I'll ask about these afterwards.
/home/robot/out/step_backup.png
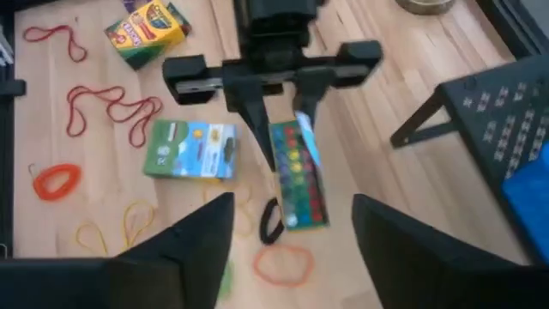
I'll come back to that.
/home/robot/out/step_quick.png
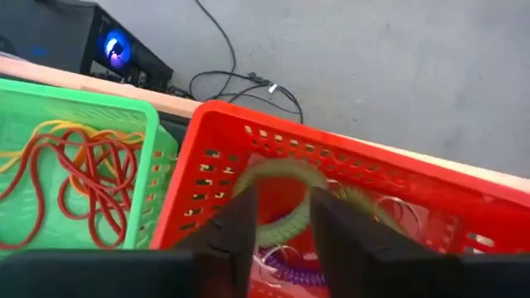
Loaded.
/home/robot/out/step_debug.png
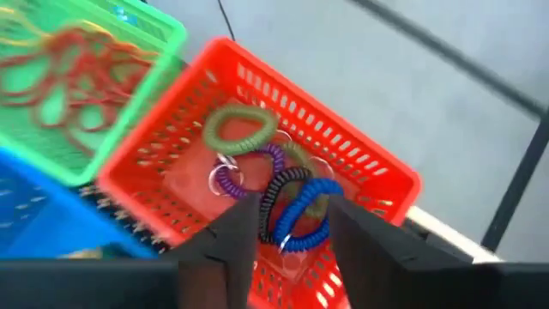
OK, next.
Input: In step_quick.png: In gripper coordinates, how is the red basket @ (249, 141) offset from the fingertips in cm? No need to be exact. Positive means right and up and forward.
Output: -2, 1, 3
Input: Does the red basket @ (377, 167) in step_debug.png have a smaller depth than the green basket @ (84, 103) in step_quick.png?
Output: Nope.
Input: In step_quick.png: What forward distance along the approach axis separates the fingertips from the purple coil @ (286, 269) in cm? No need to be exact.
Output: 2
